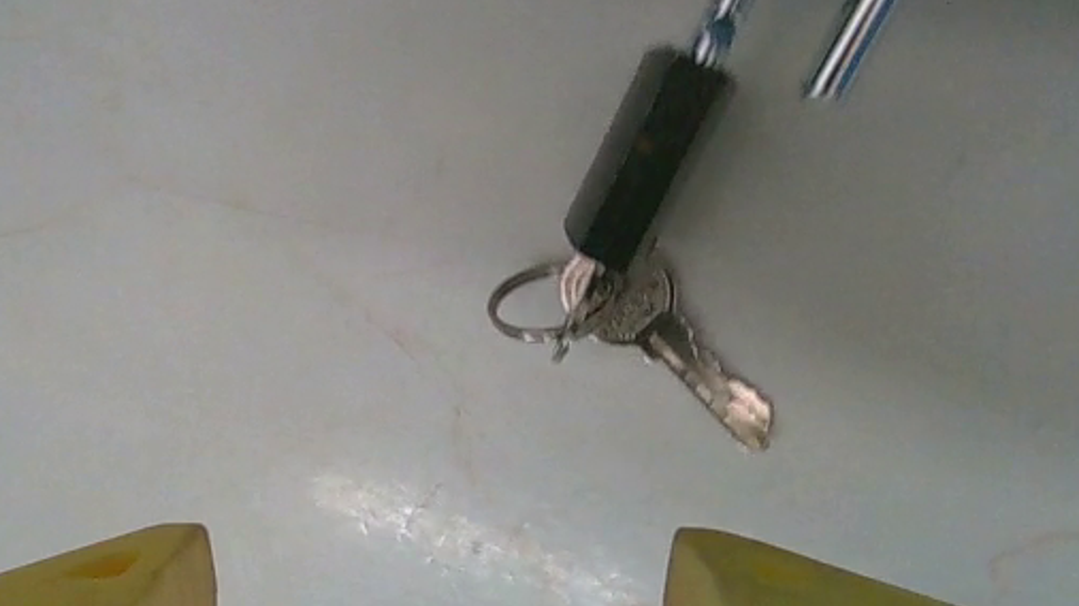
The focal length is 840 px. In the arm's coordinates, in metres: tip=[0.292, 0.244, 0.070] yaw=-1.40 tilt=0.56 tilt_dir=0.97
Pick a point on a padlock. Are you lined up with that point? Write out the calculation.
Padlock: pixel (649, 167)
Where the gripper would land: (575, 437)
Offset right in the image ~ 0.016 m
Offset up in the image ~ 0.046 m
Image right, in the arm's axes = (cos(yaw), sin(yaw)) = (cos(-1.40), sin(-1.40)) = (0.170, -0.985)
Image up, in the arm's axes = (-sin(yaw), cos(yaw)) = (0.985, 0.170)
Move = offset right * image right + offset up * image up = 0.016 * (0.170, -0.985) + 0.046 * (0.985, 0.170) = (0.048, -0.008) m
Goal = tip + move = (0.292, 0.244) + (0.048, -0.008) = (0.340, 0.236) m
Length of the move = sqrt(0.048**2 + (-0.008)**2) = 0.049 m
Lined up (within 0.02 m)? 0.049 >= 0.02, so no
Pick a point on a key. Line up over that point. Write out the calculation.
Key: pixel (689, 355)
Where the gripper would land: (575, 437)
Offset right in the image ~ 0.019 m
Offset up in the image ~ 0.017 m
Image right, in the arm's axes = (cos(yaw), sin(yaw)) = (cos(-1.40), sin(-1.40)) = (0.170, -0.985)
Image up, in the arm's axes = (-sin(yaw), cos(yaw)) = (0.985, 0.170)
Move = offset right * image right + offset up * image up = 0.019 * (0.170, -0.985) + 0.017 * (0.985, 0.170) = (0.020, -0.016) m
Goal = tip + move = (0.292, 0.244) + (0.020, -0.016) = (0.312, 0.228) m
Length of the move = sqrt(0.020**2 + (-0.016)**2) = 0.026 m
Lined up already (within 0.02 m)? 0.026 >= 0.02, so no
